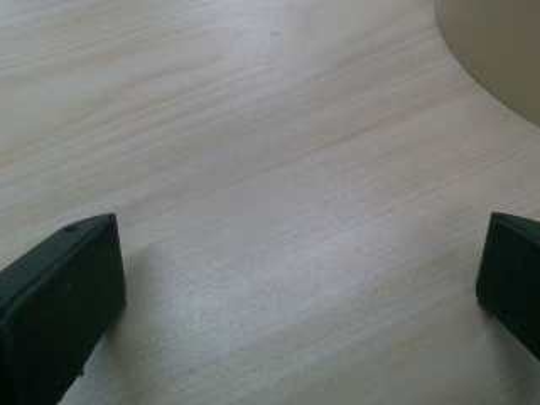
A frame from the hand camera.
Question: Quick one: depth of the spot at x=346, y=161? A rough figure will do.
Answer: 149 mm

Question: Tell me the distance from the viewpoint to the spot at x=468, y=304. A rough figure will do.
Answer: 126 mm

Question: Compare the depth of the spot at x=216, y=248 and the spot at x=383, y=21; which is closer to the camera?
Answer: the spot at x=216, y=248

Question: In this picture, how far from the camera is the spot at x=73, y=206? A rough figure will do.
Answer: 138 mm

